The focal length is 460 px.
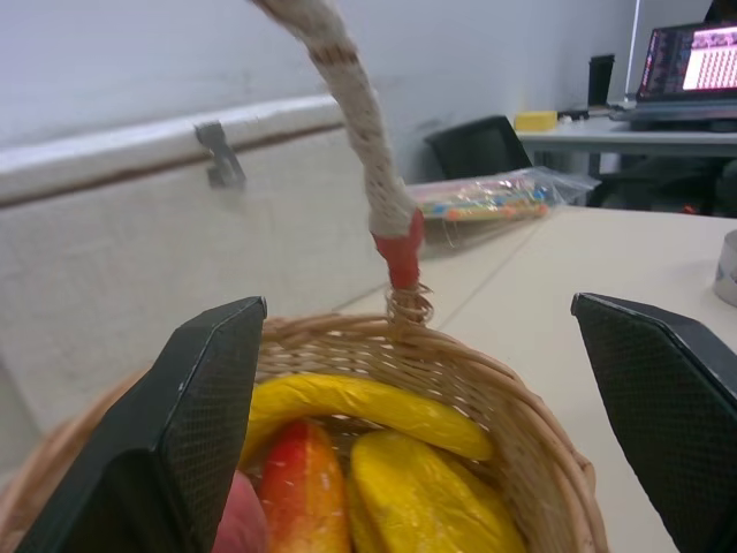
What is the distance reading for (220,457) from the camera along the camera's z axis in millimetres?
72

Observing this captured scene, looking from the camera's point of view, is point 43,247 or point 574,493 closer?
point 574,493

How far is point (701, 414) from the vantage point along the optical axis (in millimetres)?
64

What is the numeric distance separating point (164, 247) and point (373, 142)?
0.755 feet

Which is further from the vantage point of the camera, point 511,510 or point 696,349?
point 511,510

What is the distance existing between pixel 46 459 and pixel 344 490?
0.424 ft

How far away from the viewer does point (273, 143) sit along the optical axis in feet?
1.236

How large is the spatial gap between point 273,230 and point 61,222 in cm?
15.6

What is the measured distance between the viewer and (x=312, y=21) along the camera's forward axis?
13.4 centimetres

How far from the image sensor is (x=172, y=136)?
13.04 inches

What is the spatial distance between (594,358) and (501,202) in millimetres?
585

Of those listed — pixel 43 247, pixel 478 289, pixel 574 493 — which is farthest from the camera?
pixel 478 289

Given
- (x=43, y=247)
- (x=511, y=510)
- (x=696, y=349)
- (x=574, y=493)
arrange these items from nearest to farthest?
(x=696, y=349) < (x=574, y=493) < (x=511, y=510) < (x=43, y=247)

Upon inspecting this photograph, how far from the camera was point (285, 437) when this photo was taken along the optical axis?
0.249m

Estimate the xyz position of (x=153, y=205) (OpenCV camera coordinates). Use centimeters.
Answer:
(-15.8, -5.4, 33.1)

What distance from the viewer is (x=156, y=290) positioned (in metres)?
0.342

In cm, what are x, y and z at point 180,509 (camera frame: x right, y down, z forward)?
(-2.5, 3.1, 6.0)

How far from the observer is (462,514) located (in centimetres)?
20.1

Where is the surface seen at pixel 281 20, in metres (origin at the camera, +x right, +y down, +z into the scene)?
(-0.026, -0.077, 0.133)

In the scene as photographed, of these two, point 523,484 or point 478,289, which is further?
point 478,289

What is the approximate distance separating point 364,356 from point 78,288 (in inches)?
8.16

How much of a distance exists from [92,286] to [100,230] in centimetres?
3.9

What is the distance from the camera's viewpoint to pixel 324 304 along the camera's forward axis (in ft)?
1.468
